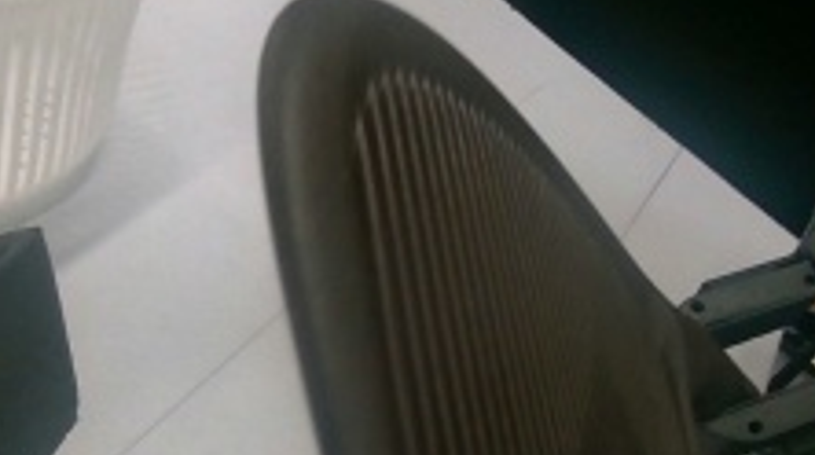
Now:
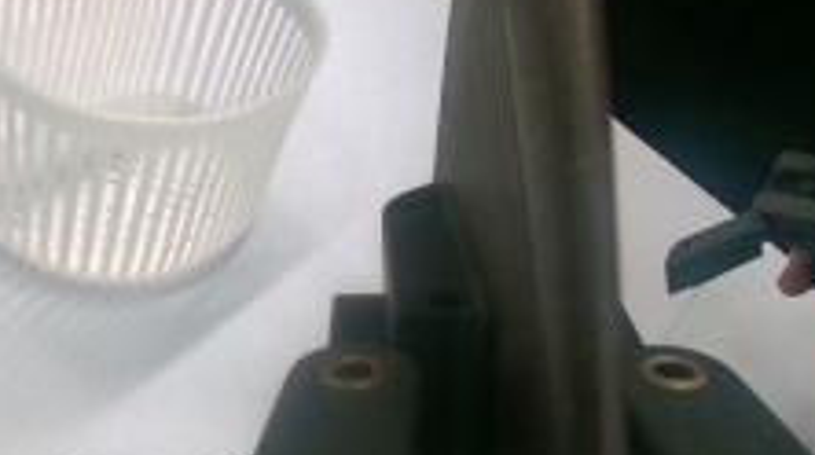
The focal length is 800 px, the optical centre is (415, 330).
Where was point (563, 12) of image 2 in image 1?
moved
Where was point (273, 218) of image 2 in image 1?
[131, 142]
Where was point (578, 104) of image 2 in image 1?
moved
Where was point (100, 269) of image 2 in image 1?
out of view
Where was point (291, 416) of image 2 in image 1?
on the gripper
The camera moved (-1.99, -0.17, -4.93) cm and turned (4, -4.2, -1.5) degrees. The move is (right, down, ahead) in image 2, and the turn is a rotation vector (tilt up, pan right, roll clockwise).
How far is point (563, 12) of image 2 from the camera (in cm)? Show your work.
In image 1: it moved, so can't triangulate
Depth: about 7.1 cm
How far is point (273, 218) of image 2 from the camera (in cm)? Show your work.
In image 1: (131, 142)
Lens distortion: small
Corrected for the turn = (131, 142) rotated by (-4, 4.2, 1.5) degrees = (203, 197)
Disparity in x = 203 - 273 = -70 px
Pixels from centre = 203 - 415 = -212 px
Depth = (focal length * move right - pixels from centre * move ahead) / disparity = (800 * (-1.99) - (-212) * (-4.93)) / (-70) = (-1592 - 1045.16) / (-70) = -2637.16 / (-70) = 37.7 cm
